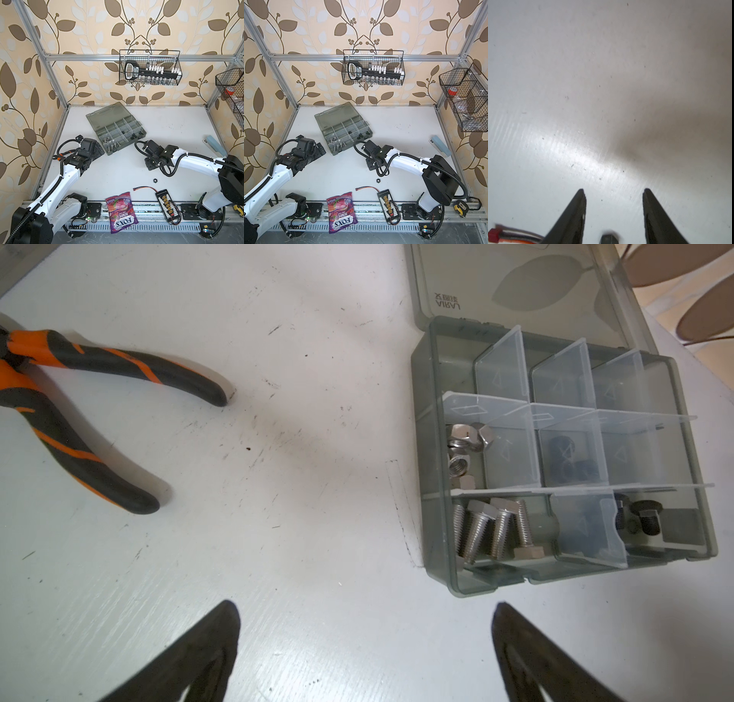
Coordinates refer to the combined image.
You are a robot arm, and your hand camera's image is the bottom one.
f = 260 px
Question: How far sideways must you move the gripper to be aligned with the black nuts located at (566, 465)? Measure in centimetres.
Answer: right: 18.9 centimetres

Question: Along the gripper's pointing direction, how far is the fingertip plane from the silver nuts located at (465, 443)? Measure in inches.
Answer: 5.5 inches

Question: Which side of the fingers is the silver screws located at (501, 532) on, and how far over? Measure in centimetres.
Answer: right: 11.7 centimetres

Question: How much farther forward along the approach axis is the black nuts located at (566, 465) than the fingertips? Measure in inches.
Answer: 6.1 inches

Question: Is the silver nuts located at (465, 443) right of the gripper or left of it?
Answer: right

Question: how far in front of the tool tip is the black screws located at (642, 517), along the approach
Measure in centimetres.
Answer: 16.6 centimetres

